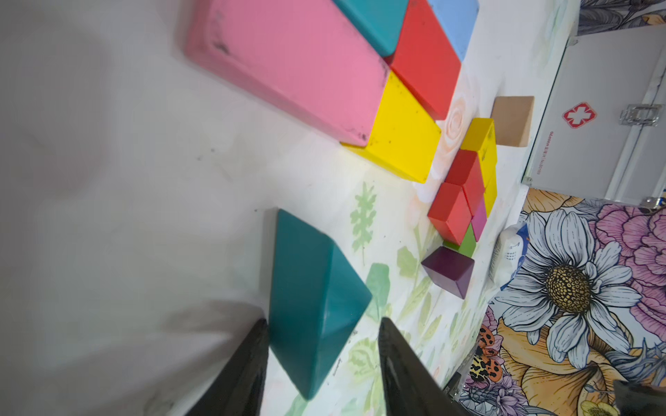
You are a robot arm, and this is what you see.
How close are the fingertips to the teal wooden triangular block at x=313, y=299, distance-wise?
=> 2.9 centimetres
